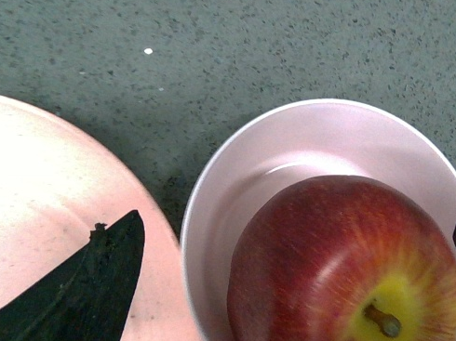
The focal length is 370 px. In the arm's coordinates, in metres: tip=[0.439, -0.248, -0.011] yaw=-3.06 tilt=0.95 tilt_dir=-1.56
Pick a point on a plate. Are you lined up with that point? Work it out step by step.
Plate: at (41, 181)
Spot straight below the gripper: (292, 230)
Gap right in the image ≈ -0.099 m
Gap up in the image ≈ 0.028 m
Image right, in the arm's axes = (cos(yaw), sin(yaw)) = (cos(-3.06), sin(-3.06)) = (-0.997, -0.082)
Image up, in the arm's axes = (-sin(yaw), cos(yaw)) = (0.082, -0.997)
Move = gap right * image right + gap up * image up = -0.099 * (-0.997, -0.082) + 0.028 * (0.082, -0.997) = (0.101, -0.020) m
New position = tip + move = (0.439, -0.248) + (0.101, -0.020) = (0.540, -0.268) m
Length of the move = sqrt(0.101^2 + (-0.020)^2) = 0.103 m
Lined up (within 0.02 m)? 0.103 >= 0.02, so no
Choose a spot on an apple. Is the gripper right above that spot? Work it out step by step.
Apple: at (345, 279)
Spot straight below the gripper: (292, 230)
Gap right in the image ≈ 0.014 m
Gap up in the image ≈ -0.014 m
Image right, in the arm's axes = (cos(yaw), sin(yaw)) = (cos(-3.06), sin(-3.06)) = (-0.997, -0.082)
Image up, in the arm's axes = (-sin(yaw), cos(yaw)) = (0.082, -0.997)
Move = gap right * image right + gap up * image up = 0.014 * (-0.997, -0.082) + (-0.014) * (0.082, -0.997) = (-0.015, 0.013) m
New position = tip + move = (0.439, -0.248) + (-0.015, 0.013) = (0.424, -0.235) m
Length of the move = sqrt((-0.015)^2 + 0.013^2) = 0.01985 m
Lined up (within 0.02 m)? 0.01985 < 0.02, so yes
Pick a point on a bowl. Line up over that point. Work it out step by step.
Bowl: at (303, 139)
Spot straight below the gripper: (292, 230)
Gap right in the image ≈ 0.014 m
Gap up in the image ≈ 0.052 m
Image right, in the arm's axes = (cos(yaw), sin(yaw)) = (cos(-3.06), sin(-3.06)) = (-0.997, -0.082)
Image up, in the arm's axes = (-sin(yaw), cos(yaw)) = (0.082, -0.997)
Move = gap right * image right + gap up * image up = 0.014 * (-0.997, -0.082) + 0.052 * (0.082, -0.997) = (-0.010, -0.053) m
New position = tip + move = (0.439, -0.248) + (-0.010, -0.053) = (0.429, -0.301) m
Length of the move = sqrt((-0.010)^2 + (-0.053)^2) = 0.054 m
Lined up to begin with (within 0.02 m)? 0.054 >= 0.02, so no
